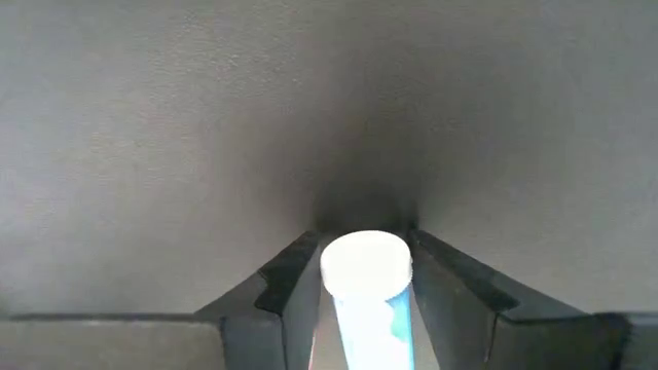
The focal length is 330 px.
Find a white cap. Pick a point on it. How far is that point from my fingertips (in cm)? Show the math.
Where the fingertips would meet: at (362, 246), depth ≈ 11.0 cm
White cap: at (366, 257), depth ≈ 9.4 cm
Forward = object depth − fingertip depth = 9.4 − 11.0 = -1.6 cm
Right of the fingertips ≈ 0.0 cm
Down from the fingertips ≈ 0.0 cm
Total distance = √(forward² + right² + down²) = √((-1.6)² + 0.0² + 0.0²) = 1.6 cm
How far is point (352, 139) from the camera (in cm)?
10.3
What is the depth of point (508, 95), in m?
0.095
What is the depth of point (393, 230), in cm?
11.4
